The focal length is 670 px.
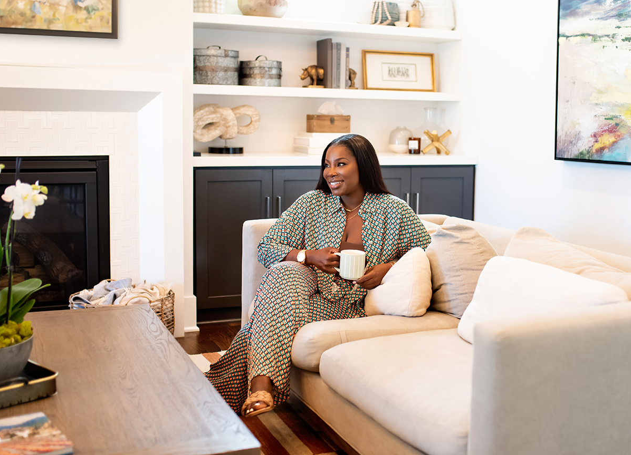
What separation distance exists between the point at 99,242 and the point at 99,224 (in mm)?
102

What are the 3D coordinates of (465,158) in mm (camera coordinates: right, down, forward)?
(968, -445, 4313)

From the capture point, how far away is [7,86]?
3.13m

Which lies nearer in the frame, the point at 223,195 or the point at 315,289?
the point at 315,289

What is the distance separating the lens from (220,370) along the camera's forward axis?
2464 millimetres

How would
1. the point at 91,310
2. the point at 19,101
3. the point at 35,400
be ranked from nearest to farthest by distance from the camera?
the point at 35,400, the point at 91,310, the point at 19,101

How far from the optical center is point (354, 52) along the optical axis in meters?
4.45

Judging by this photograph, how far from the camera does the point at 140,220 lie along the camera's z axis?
148 inches

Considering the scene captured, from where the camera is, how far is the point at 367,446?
6.27 feet

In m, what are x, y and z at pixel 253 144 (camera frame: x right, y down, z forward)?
(-0.40, -0.53, 4.28)

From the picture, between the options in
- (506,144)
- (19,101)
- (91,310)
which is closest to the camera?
(91,310)

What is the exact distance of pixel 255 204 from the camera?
3.85 m

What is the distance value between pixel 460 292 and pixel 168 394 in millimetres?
1165

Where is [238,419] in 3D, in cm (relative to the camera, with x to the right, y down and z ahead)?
(-17, 43, 149)

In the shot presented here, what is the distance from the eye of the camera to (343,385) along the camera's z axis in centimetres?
199

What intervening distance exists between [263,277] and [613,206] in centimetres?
179

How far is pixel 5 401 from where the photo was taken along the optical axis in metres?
1.52

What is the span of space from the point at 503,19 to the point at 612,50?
3.27 ft

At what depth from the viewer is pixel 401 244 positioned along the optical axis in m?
2.66

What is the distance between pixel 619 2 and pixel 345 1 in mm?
1828

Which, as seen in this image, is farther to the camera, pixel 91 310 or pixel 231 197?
pixel 231 197

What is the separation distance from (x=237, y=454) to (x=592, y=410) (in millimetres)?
828
